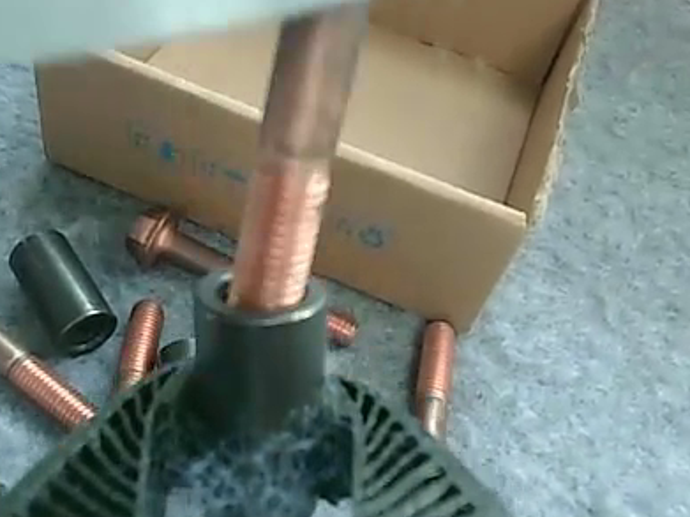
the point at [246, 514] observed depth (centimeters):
10.8
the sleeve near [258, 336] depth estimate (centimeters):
9.9
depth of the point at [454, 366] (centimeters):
24.6
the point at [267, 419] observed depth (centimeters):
10.5
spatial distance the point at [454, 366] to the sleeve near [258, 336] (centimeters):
15.6
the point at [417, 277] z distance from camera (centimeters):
24.0
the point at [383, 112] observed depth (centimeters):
31.8
